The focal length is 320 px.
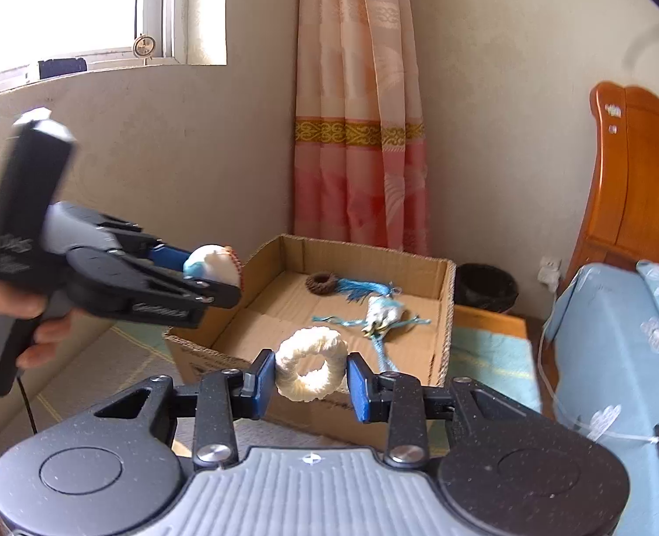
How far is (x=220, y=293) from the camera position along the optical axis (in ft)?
0.735

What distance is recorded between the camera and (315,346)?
12.8 cm

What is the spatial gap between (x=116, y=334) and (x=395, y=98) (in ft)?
2.515

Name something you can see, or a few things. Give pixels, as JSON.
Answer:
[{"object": "white ring", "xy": [310, 369]}]

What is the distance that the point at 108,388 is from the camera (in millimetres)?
299

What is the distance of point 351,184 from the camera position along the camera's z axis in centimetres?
80.2

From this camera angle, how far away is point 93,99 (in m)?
0.302

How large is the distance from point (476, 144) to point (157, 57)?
3.205 ft

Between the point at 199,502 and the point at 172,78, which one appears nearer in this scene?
the point at 199,502

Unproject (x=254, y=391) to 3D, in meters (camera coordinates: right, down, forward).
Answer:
(-0.023, 0.038, 0.094)

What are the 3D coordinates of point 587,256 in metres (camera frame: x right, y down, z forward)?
(0.840, -0.048, 0.814)

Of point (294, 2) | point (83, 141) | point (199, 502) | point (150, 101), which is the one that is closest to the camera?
point (199, 502)

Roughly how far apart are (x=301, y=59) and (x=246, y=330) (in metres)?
0.696

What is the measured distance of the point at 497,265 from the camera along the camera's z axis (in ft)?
3.746

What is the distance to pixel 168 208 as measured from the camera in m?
0.487

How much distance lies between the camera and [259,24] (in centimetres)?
56.1

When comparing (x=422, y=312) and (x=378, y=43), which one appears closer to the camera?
(x=422, y=312)

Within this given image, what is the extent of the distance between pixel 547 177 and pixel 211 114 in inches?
41.52
